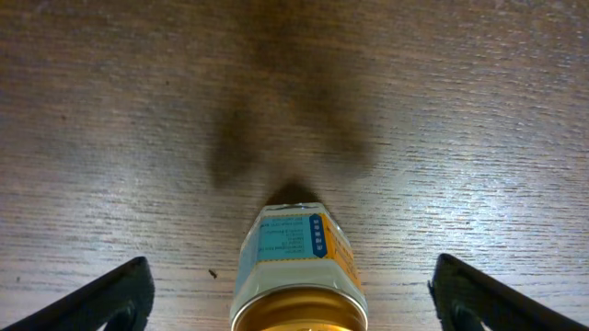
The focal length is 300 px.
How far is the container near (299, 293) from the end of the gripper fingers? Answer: 1.7 centimeters
